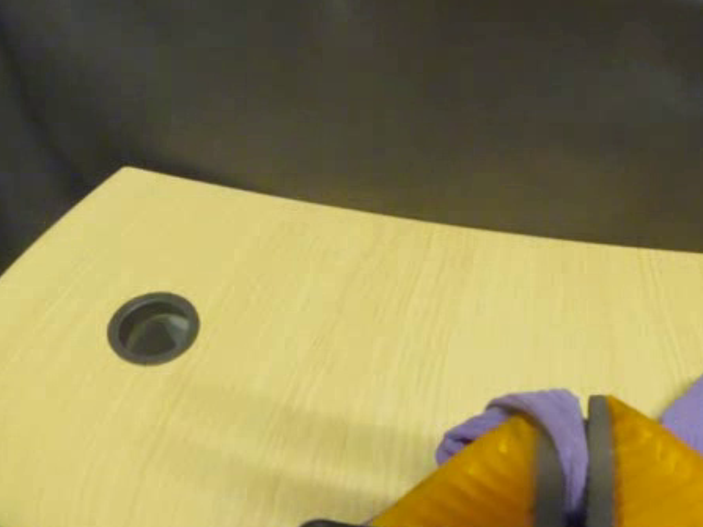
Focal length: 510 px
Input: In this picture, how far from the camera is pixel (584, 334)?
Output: 24.7 cm
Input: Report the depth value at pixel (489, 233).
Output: 33.2 cm
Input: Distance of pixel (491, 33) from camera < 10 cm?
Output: no
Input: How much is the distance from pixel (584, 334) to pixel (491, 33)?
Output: 20.8 cm
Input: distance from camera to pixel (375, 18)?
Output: 29.1 cm
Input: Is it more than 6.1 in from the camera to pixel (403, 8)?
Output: yes
